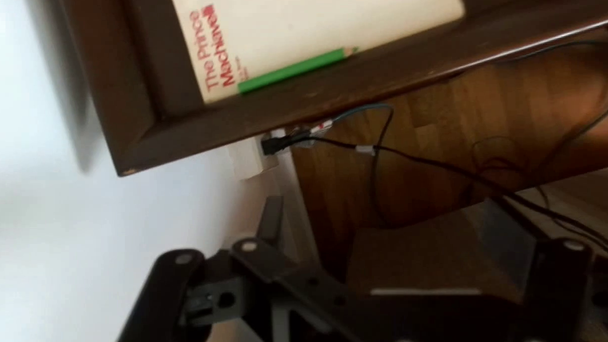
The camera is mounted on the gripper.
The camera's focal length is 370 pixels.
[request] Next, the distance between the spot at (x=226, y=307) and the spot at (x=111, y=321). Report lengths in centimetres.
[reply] Roughly 20.8 cm in a straight line.
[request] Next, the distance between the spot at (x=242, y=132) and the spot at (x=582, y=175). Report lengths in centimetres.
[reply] Roughly 81.6 cm in a straight line.
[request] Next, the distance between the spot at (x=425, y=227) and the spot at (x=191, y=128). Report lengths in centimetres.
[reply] Roughly 63.4 cm in a straight line.
